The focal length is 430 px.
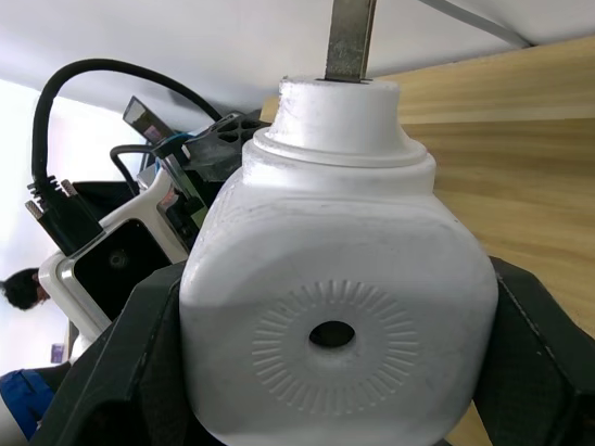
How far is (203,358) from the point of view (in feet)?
0.247

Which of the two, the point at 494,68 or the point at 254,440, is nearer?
the point at 254,440

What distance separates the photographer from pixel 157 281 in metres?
0.083

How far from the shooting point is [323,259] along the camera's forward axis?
70 mm

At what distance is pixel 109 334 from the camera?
0.222 ft

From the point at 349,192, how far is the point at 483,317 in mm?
32

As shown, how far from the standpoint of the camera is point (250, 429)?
0.271 feet

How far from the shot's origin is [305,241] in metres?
0.069

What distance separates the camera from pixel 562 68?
0.312 m

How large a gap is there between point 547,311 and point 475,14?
0.982 ft

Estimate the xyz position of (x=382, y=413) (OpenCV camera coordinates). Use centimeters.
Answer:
(1.6, 3.7, 8.1)

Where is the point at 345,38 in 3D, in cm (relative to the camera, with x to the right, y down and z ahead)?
(0.9, -3.4, 7.7)

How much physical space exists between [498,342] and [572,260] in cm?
27.5

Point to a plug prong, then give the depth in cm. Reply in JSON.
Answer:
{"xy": [351, 22], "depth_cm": 7.6}

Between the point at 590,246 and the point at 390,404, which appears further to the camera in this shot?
the point at 590,246

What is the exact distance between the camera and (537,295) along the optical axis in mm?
75
